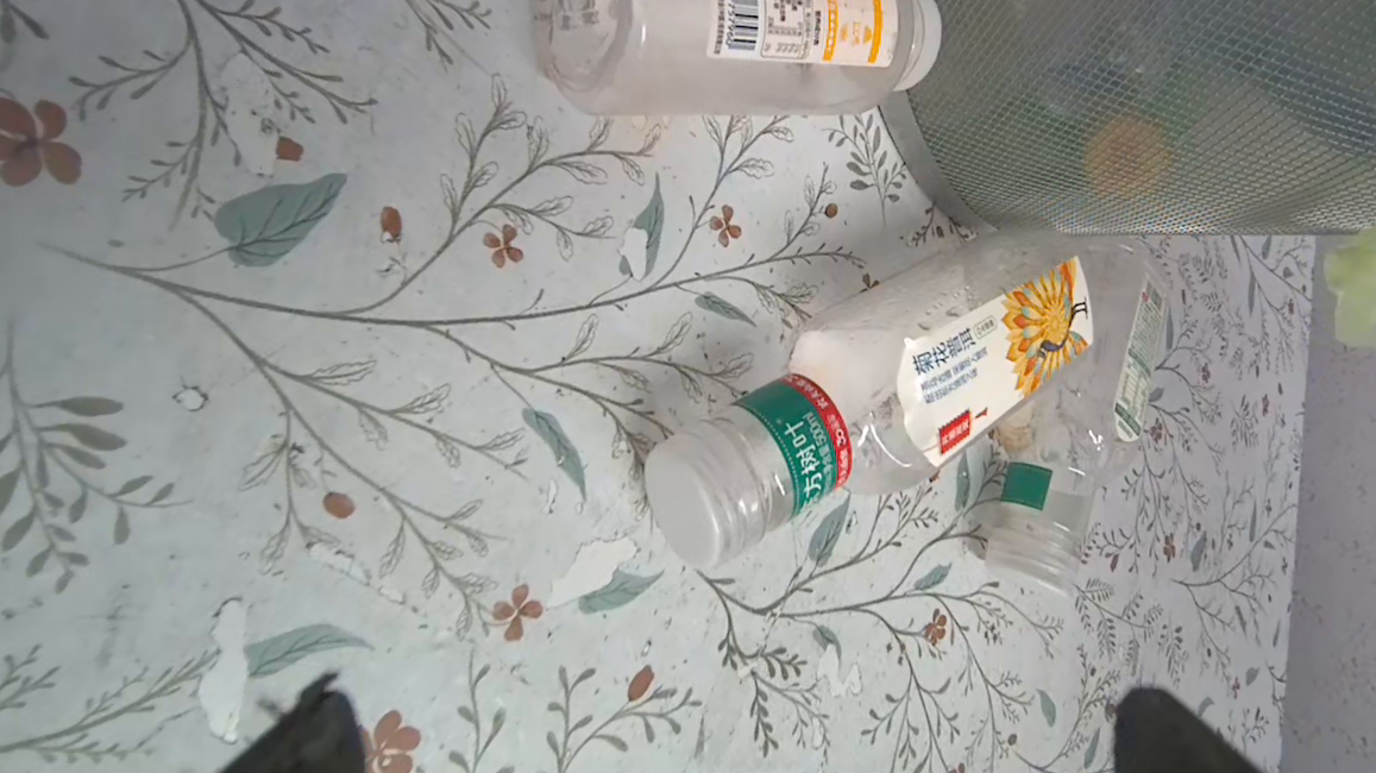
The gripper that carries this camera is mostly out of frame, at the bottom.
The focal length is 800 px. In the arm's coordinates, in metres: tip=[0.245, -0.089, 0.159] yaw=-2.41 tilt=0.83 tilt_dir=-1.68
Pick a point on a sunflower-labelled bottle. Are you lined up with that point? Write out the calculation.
Sunflower-labelled bottle: at (937, 352)
Spot straight below the gripper: (366, 510)
Offset right in the image ≈ 0.169 m
Offset up in the image ≈ 0.036 m
Image right, in the arm's axes = (cos(yaw), sin(yaw)) = (cos(-2.41), sin(-2.41)) = (-0.744, -0.668)
Image up, in the arm's axes = (-sin(yaw), cos(yaw)) = (0.668, -0.744)
Move = offset right · image right + offset up · image up = 0.169 · (-0.744, -0.668) + 0.036 · (0.668, -0.744) = (-0.102, -0.140) m
New position = tip + move = (0.245, -0.089) + (-0.102, -0.140) = (0.143, -0.229) m
Distance to move = √((-0.102)² + (-0.140)²) = 0.173 m
Lined up (within 0.02 m)? 0.173 ≥ 0.02, so no
